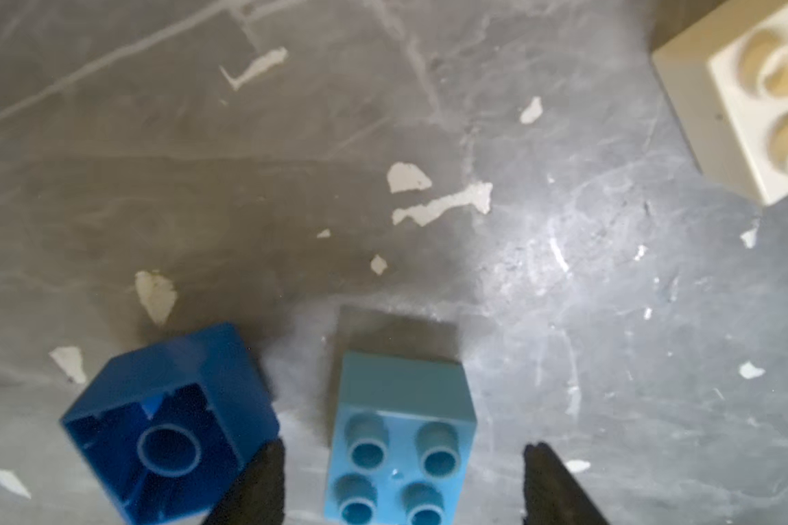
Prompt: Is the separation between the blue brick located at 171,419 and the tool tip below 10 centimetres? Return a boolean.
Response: True

